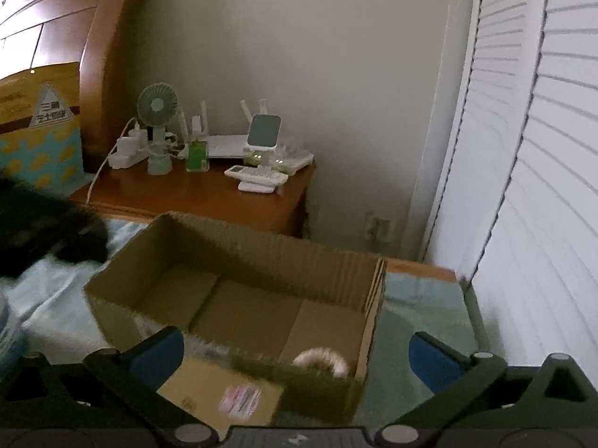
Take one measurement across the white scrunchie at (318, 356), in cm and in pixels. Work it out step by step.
Physical size ≈ 4.0 cm
Opposite edges: (300, 353), (348, 367)
Apparent size = sqrt((348 - 300)^2 + (367 - 353)^2) = 50 px
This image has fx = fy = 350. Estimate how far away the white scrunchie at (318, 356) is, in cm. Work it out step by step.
Depth = focal length * physical size / apparent size = 350 * 4.0 / 50 = 28.0 cm
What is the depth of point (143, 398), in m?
0.065
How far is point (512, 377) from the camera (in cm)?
7.4
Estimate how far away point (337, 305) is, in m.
0.340
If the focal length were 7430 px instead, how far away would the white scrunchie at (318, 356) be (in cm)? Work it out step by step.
Depth = focal length * physical size / apparent size = 7430 * 4.0 / 50 = 594.4 cm
